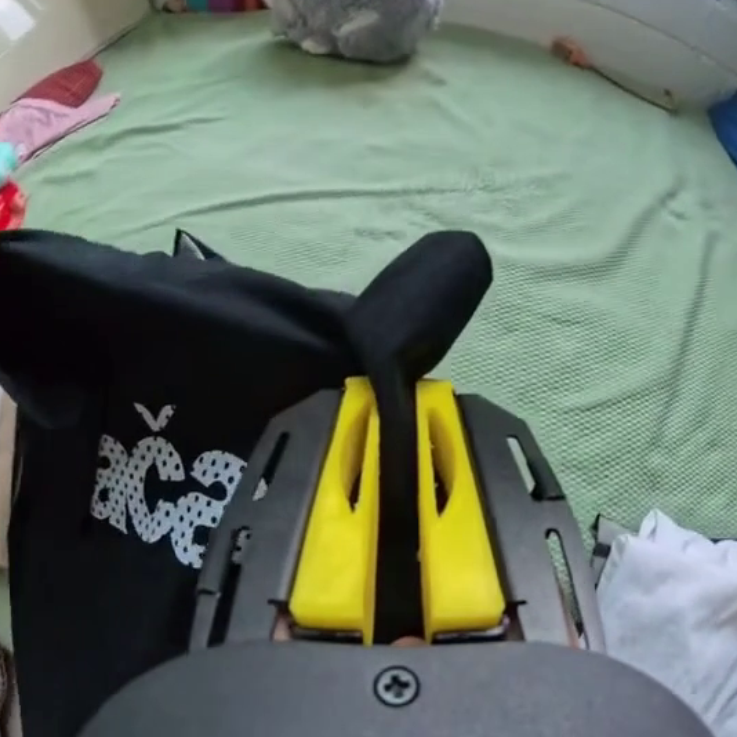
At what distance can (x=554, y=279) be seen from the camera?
445mm

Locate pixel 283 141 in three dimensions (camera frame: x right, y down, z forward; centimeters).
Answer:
(-15.1, -38.7, 59.3)

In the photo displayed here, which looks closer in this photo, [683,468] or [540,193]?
[683,468]

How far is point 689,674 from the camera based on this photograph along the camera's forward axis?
0.572 ft

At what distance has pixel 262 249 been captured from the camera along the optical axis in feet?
1.558

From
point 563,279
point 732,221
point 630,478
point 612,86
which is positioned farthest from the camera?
point 612,86

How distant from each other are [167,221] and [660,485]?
72.2 cm

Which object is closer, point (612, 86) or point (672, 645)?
point (672, 645)

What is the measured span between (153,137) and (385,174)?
0.479 meters

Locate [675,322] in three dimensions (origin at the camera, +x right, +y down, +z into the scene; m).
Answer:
(0.415, -0.071, 0.418)

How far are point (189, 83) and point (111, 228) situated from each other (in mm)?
487

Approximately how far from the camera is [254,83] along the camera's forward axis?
2.298ft

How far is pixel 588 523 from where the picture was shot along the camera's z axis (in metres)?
0.313

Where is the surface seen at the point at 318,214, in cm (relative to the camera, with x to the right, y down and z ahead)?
(-7.1, -21.1, 50.7)

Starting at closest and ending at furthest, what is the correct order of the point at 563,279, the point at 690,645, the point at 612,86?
the point at 690,645 < the point at 563,279 < the point at 612,86

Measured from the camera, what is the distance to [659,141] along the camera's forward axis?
24.67 inches

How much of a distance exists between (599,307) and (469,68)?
2.316 feet

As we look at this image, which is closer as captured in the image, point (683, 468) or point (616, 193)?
point (683, 468)

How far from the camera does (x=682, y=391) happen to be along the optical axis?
384 mm

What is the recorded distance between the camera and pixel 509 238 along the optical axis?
0.485 m

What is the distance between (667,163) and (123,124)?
3.791 ft

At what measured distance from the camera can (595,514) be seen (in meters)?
0.319

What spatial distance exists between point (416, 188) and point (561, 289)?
10.22 inches
